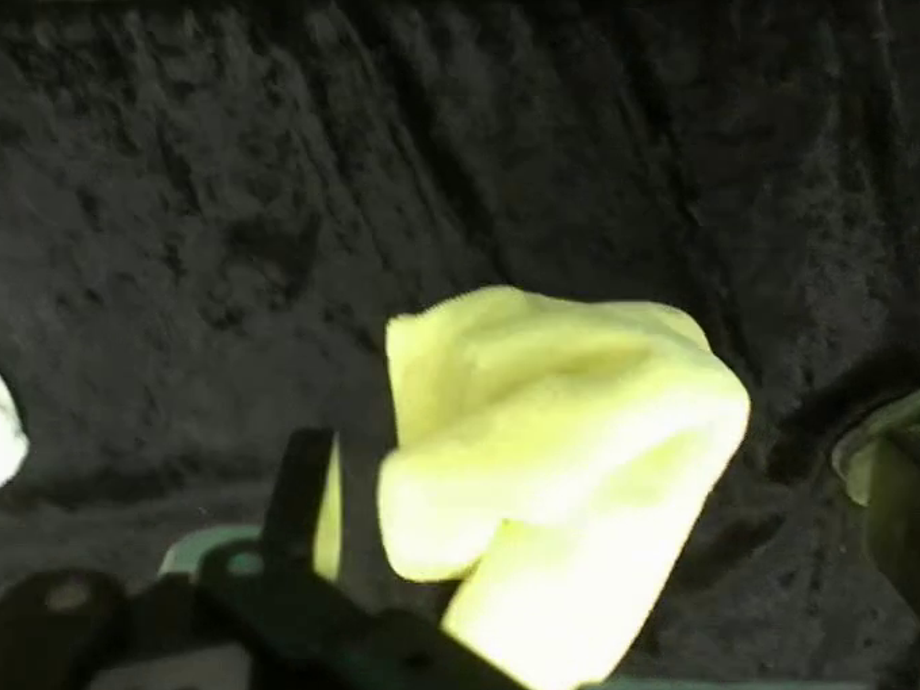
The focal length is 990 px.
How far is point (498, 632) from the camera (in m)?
0.34
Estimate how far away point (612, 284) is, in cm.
37.3
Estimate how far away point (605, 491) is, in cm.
31.4
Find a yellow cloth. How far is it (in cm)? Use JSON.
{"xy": [574, 406], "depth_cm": 29.2}
